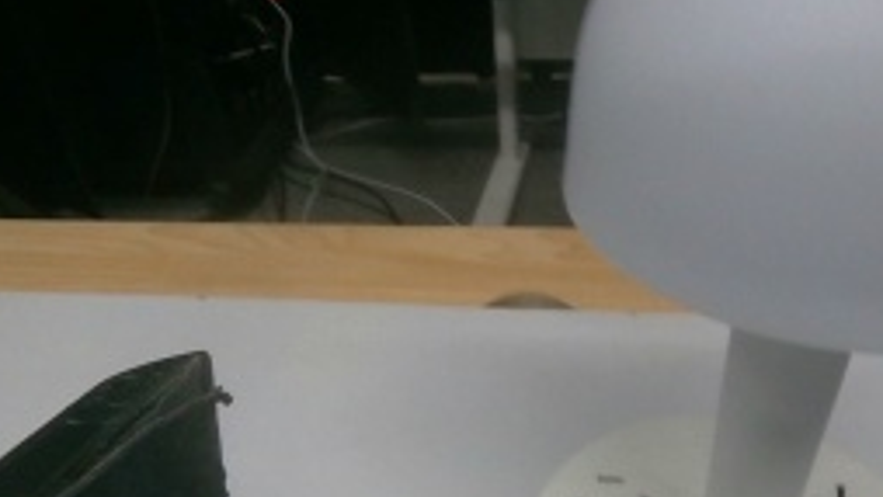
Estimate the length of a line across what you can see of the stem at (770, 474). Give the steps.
Actual span ≈ 2.0 cm
Edges: (714, 463), (806, 482)
Span in the image = √((806 − 714)² + (482 − 463)²) = 94 px
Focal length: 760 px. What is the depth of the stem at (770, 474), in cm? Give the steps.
Depth = focal length × actual span ÷ span in the image = 760 × 2.0 ÷ 94 = 16.2 cm
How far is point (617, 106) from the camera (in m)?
0.109
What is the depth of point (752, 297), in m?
0.104
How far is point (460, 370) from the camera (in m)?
0.312
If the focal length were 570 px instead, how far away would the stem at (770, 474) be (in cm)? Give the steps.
Depth = focal length × actual span ÷ span in the image = 570 × 2.0 ÷ 94 = 12.1 cm
